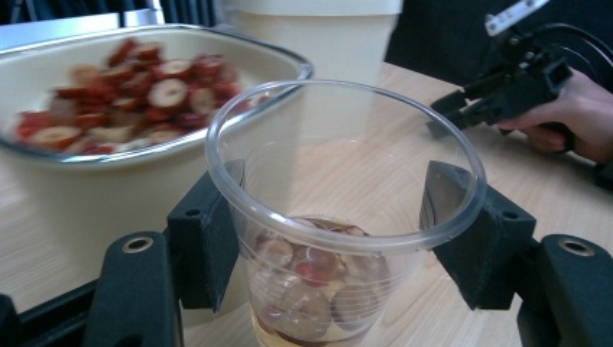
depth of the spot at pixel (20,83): 16.0 cm
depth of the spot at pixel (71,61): 18.1 cm
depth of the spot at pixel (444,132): 9.6 cm
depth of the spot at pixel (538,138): 33.6 cm
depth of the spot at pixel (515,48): 30.9 cm
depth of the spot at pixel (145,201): 11.4 cm
